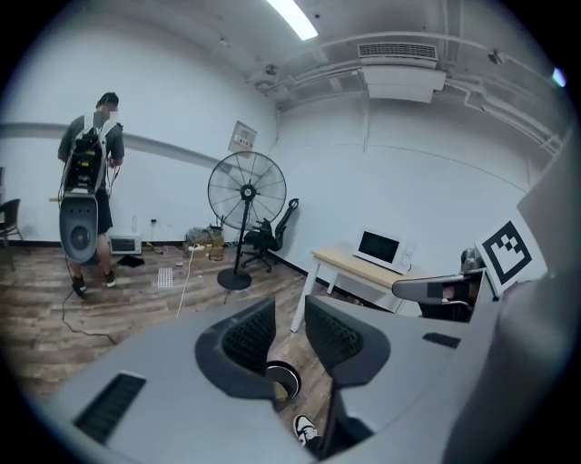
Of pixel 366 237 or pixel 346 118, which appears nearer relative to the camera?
pixel 366 237

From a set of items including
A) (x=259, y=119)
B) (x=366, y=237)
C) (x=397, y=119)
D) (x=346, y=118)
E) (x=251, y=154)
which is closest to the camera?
(x=366, y=237)

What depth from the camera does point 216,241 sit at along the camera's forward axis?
7.083 feet

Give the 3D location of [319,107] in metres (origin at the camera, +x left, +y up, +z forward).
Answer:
(-0.551, 2.285, 2.070)

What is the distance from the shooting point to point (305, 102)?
7.208ft

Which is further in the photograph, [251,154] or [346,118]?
[346,118]

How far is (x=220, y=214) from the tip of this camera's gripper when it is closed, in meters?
1.38

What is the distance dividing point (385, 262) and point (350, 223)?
0.98 metres

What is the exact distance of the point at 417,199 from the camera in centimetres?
132.3

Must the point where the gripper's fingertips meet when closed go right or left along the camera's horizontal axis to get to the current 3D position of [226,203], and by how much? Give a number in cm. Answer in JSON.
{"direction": "left", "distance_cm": 63.8}

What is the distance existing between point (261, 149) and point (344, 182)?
5.816 feet

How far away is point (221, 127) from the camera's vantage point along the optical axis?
5.878 ft

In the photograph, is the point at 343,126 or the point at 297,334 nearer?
the point at 297,334

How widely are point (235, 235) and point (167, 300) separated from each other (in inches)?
72.65

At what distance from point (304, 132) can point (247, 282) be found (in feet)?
8.71

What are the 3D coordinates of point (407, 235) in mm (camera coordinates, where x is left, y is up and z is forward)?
(-1430, -74, 1393)

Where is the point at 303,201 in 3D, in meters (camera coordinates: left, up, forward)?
(-0.231, 0.454, 2.245)

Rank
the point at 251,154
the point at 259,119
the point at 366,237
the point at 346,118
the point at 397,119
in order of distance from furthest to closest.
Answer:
the point at 259,119
the point at 346,118
the point at 397,119
the point at 251,154
the point at 366,237

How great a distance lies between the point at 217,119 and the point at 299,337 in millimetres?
3004

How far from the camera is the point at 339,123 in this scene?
187.8 centimetres

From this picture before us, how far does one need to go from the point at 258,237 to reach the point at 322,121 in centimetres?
227.8

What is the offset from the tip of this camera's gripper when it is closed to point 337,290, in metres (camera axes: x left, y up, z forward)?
(-0.691, -0.851, 1.770)

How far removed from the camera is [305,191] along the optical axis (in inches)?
87.81

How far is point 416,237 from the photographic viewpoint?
1.33 metres

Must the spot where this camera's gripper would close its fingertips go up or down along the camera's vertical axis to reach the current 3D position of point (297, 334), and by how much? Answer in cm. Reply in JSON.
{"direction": "down", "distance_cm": 86.7}

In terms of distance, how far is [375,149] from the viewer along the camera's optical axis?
160.6cm

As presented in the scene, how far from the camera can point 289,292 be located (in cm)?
165.5
